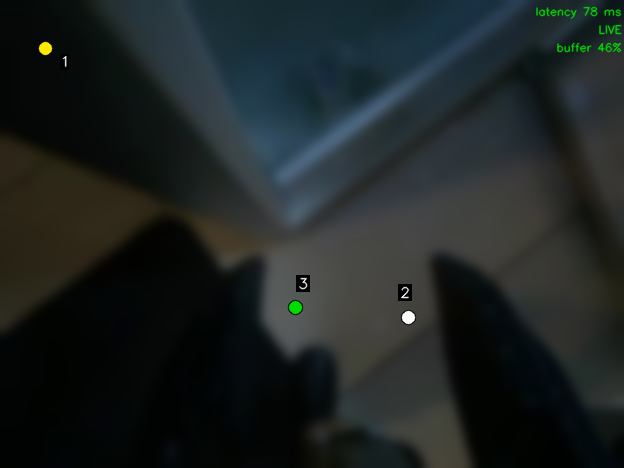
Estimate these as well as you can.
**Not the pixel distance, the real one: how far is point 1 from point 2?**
~644 mm

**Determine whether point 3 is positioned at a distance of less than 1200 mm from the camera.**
yes

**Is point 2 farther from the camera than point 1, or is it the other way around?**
point 2

